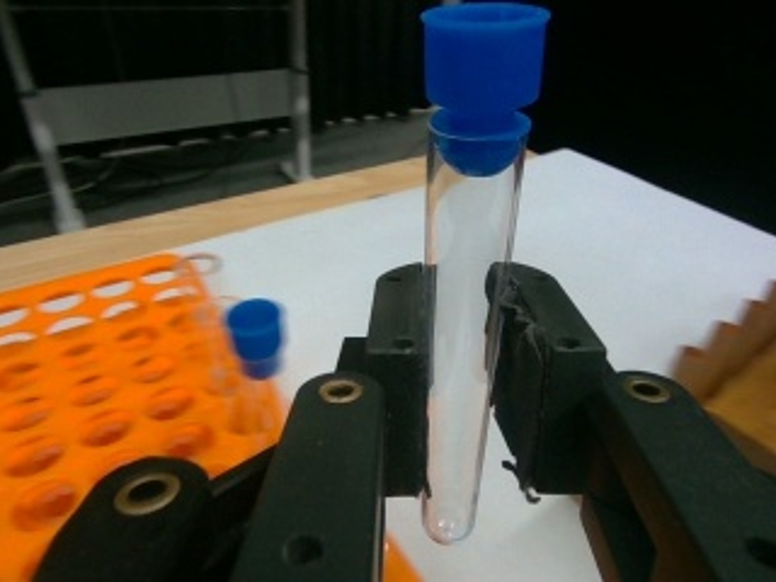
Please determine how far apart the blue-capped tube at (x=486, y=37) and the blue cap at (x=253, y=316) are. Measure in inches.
Just about 4.4 inches.
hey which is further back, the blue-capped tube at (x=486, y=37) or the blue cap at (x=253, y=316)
I think the blue cap.
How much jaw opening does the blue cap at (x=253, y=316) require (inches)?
Just about 0.5 inches.
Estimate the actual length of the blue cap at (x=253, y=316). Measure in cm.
My estimate is 2.2 centimetres.
